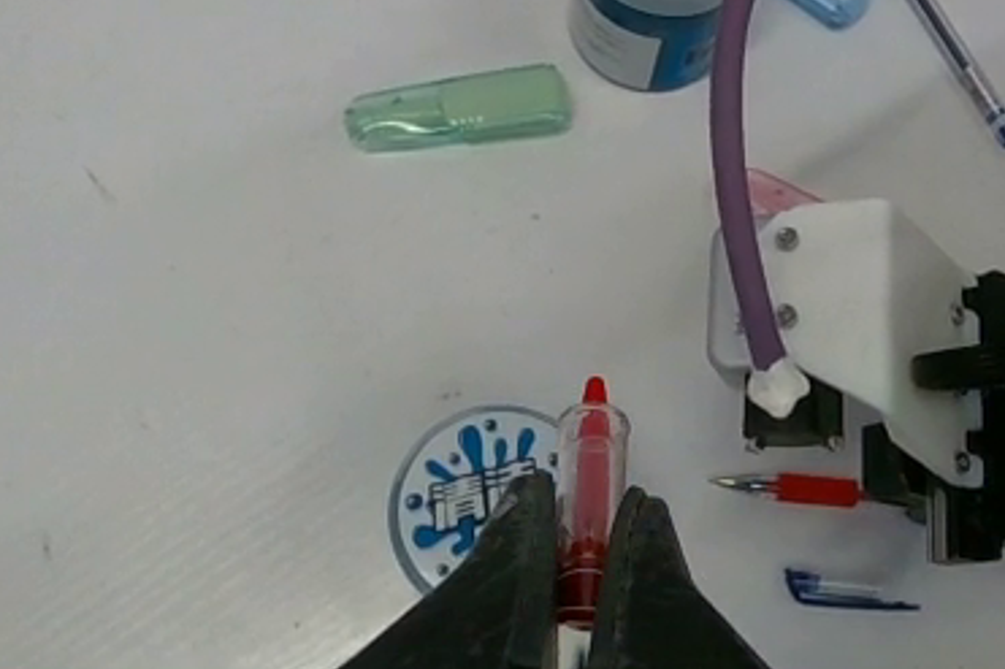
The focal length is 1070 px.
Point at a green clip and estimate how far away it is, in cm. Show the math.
Pixel: (461, 109)
Edges: (344, 125), (570, 96)
Span in the image = √((570 - 344)² + (125 - 96)²) = 228 px
Actual span ≈ 8.6 cm
Distance = focal length × actual span / span in the image = 1070 × 8.6 / 228 = 40.4 cm
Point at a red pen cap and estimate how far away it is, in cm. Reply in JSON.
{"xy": [589, 445], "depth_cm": 15.1}
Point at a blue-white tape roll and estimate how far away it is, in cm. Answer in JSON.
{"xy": [461, 507], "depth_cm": 30.5}
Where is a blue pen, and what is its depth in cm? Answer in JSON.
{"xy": [935, 20], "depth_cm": 45.3}
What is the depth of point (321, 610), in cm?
35.7
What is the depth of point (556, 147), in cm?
41.7
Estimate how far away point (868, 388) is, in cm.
24.0
